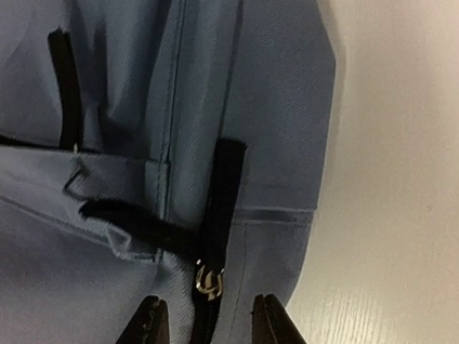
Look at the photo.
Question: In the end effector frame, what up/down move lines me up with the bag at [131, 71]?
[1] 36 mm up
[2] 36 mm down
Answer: [1] 36 mm up

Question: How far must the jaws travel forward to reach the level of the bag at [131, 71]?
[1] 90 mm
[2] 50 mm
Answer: [1] 90 mm

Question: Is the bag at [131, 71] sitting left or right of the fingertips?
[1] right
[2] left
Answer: [2] left

